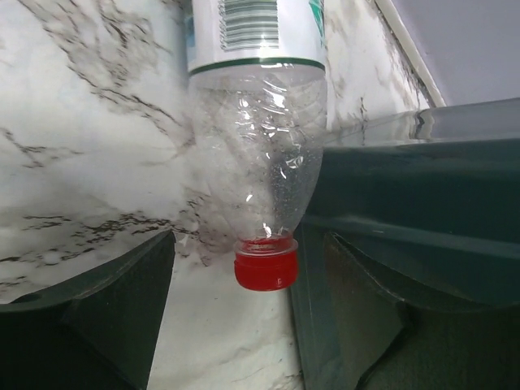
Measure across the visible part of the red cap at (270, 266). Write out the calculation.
Physical span: about 3.1 cm
Edges: (236, 275), (297, 260)
Span in pixels = sqrt((297 - 236)^2 + (275 - 260)^2) = 63 px
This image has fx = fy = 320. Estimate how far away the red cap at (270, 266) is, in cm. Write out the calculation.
Distance from the camera = focal length * physical span / span in pixels = 320 * 3.1 / 63 = 15.7 cm
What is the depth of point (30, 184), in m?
0.118
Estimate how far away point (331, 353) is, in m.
0.202
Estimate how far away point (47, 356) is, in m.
0.062
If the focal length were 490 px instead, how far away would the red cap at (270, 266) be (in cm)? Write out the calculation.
Distance from the camera = focal length * physical span / span in pixels = 490 * 3.1 / 63 = 24.1 cm
